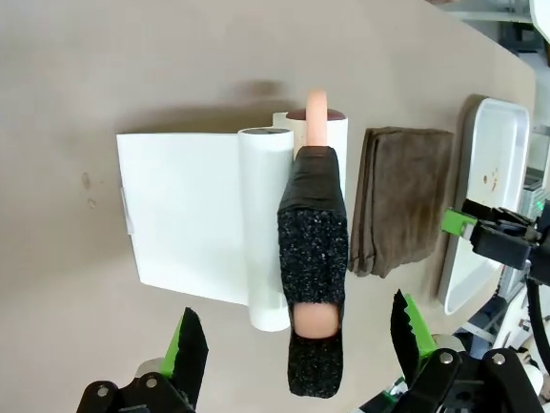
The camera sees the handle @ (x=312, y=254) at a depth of 10 cm.
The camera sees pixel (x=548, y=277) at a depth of 26 cm.
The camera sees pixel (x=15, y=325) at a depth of 18 cm.
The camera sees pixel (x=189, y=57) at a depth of 21 cm.
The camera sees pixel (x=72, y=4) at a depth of 15 cm.
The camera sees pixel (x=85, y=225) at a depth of 20 cm.
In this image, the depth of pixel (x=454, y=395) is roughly 8 cm.
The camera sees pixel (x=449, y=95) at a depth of 40 cm.
